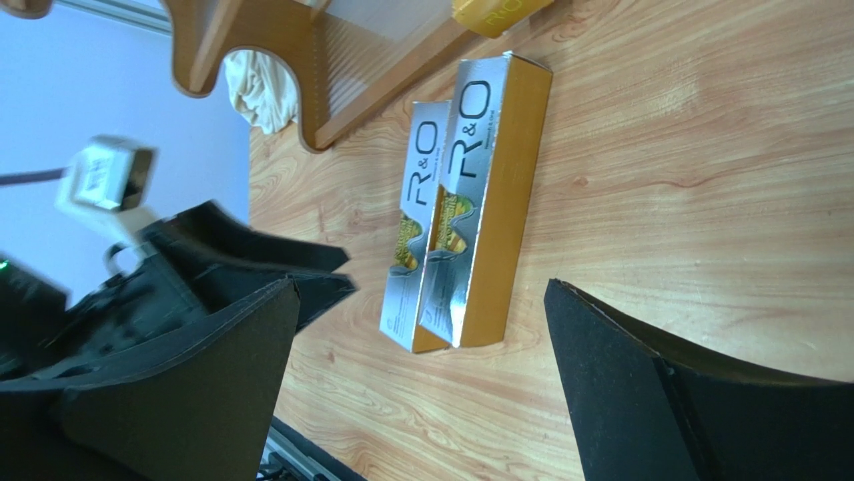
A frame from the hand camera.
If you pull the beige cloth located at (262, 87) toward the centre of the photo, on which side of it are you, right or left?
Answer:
right
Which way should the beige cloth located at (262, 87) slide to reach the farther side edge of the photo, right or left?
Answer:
right
